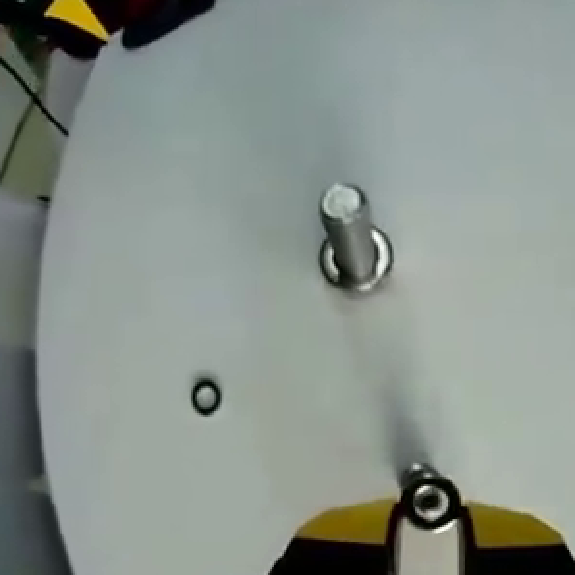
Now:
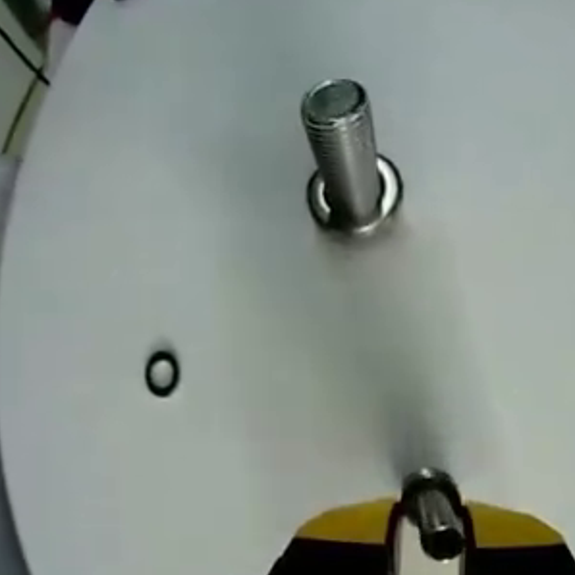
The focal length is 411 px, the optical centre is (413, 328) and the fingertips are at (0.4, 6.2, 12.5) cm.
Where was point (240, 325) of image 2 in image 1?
[267, 359]
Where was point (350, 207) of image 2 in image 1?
[353, 271]
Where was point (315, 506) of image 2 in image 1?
[319, 506]
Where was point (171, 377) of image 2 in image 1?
[214, 400]
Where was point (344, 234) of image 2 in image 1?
[348, 290]
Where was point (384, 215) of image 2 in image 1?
[380, 275]
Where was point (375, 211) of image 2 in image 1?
[372, 272]
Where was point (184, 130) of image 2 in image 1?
[205, 188]
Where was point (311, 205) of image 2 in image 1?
[322, 266]
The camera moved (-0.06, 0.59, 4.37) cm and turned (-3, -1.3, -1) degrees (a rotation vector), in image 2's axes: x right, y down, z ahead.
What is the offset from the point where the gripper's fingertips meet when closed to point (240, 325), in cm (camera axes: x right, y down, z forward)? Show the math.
Match in image 1: (267, 359)
Lens distortion: too large to triangulate
Estimated depth ≈ 14.7 cm
Right of the camera ≈ -6.6 cm
Down from the camera ≈ -0.1 cm
From the fingertips = (right, down, depth) − fingertips = (-6.6, -0.1, 14.7) − (0.4, 6.2, 12.5) = (-7.0, -6.3, 2.2) cm
Between the fingers? no
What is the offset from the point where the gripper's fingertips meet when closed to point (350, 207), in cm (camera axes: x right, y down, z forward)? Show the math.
Match in image 1: (353, 271)
Lens distortion: too large to triangulate
Estimated depth ≈ 13.3 cm
Right of the camera ≈ -2.1 cm
Down from the camera ≈ -4.1 cm
From the fingertips = (right, down, depth) − fingertips = (-2.1, -4.1, 13.3) − (0.4, 6.2, 12.5) = (-2.5, -10.3, 0.8) cm
Between the fingers? no
